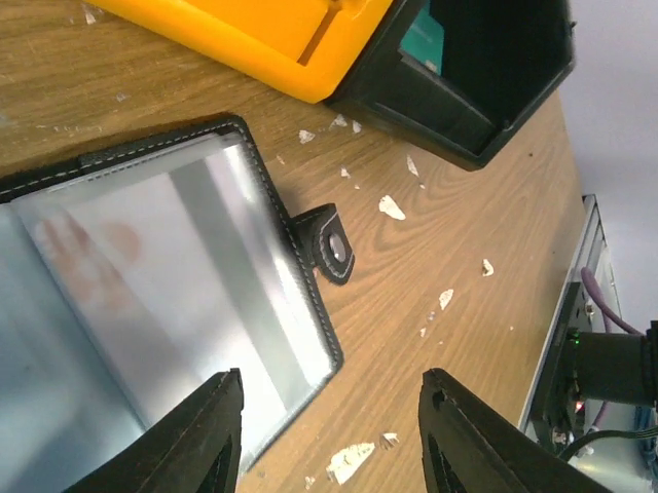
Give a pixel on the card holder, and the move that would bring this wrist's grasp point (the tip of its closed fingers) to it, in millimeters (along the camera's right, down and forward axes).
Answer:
[154, 297], offset (-46, -22, 11)

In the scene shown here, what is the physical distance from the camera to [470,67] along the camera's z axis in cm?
21.7

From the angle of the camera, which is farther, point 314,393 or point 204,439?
point 314,393

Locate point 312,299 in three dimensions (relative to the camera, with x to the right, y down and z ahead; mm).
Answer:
(-6, 18, 150)

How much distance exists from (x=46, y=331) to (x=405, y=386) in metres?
0.160

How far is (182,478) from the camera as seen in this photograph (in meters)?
0.063

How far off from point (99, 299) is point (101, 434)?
32mm

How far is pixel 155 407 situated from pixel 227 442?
2.7 cm

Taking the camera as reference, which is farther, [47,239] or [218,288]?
[218,288]

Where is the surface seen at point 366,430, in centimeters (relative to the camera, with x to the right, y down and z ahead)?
(1.7, 7.9, 17.7)

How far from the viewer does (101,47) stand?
4.34 inches

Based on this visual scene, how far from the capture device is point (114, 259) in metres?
0.100

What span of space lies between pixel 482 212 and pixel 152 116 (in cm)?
23.7

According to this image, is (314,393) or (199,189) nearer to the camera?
(199,189)

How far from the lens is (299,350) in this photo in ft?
0.460

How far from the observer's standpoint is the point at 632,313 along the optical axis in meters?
0.629

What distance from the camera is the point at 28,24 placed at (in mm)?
98

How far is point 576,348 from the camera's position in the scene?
369mm
